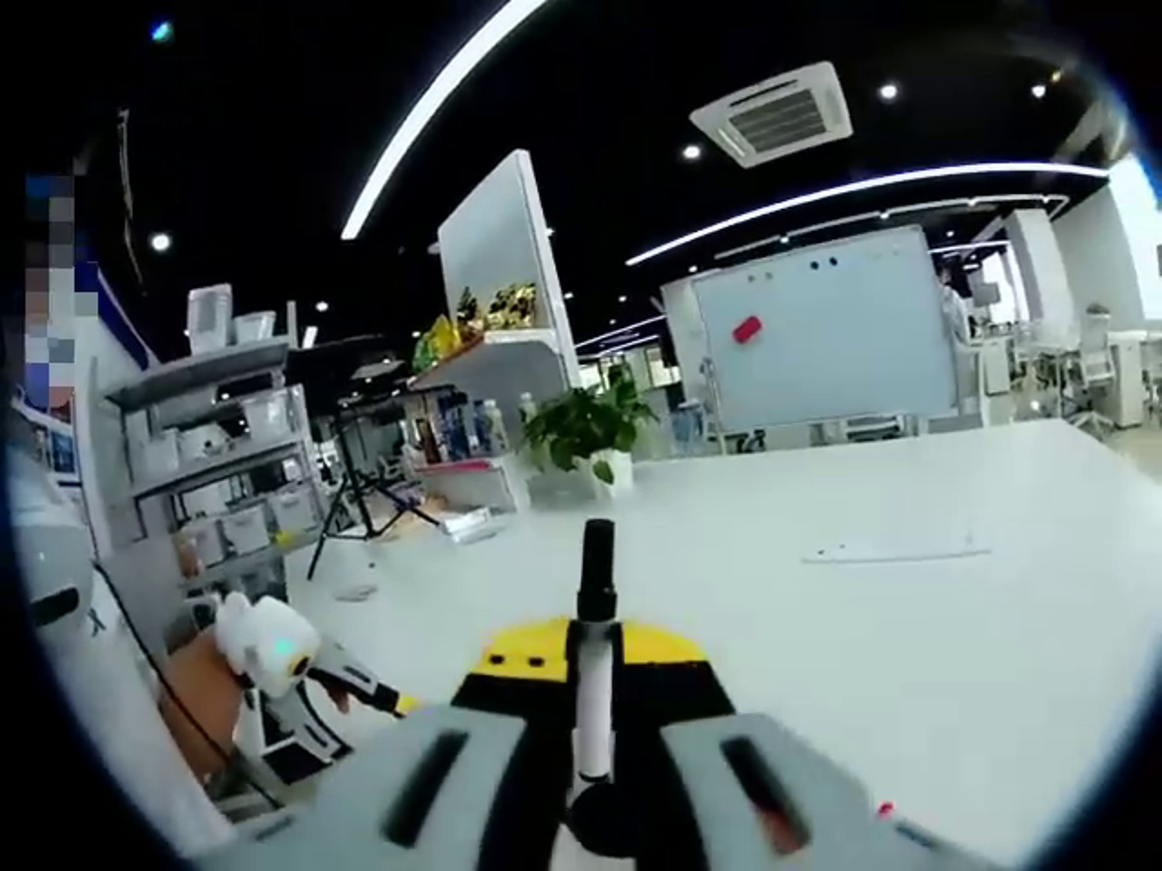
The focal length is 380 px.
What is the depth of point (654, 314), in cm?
535.8
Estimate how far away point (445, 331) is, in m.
1.248
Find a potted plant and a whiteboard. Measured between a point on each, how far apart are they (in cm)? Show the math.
Potted plant: at (587, 427), depth ≈ 93.8 cm
Whiteboard: at (854, 343), depth ≈ 100.7 cm
Offset across the image ≈ 88.9 cm
Depth offset = 100.7 - 93.8 = 6.9 cm
Straight-line distance = sqrt(offset across the image^2 + depth offset^2) = sqrt(88.9^2 + 6.9^2) = 89.2 cm
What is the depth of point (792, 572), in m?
0.435
